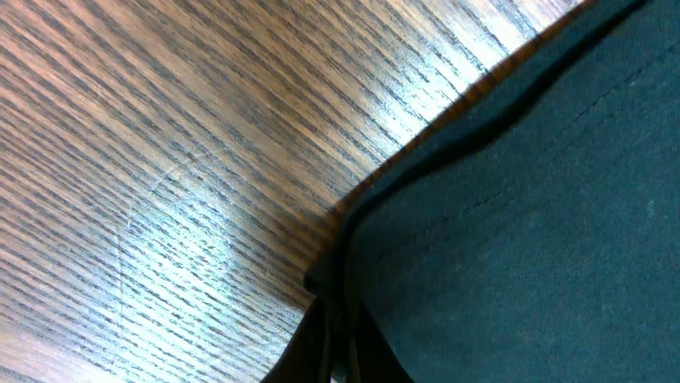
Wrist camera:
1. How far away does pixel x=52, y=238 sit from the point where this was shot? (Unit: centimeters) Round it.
Depth: 9 cm.
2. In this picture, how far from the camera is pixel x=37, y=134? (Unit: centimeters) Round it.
Somewhere near 8 cm.
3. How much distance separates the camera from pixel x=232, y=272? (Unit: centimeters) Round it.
I'd say 9 cm.
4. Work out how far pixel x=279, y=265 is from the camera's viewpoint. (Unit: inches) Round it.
About 4 in.
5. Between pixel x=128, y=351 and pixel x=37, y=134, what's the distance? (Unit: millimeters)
I get 63 mm.
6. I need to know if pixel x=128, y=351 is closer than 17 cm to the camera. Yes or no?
yes
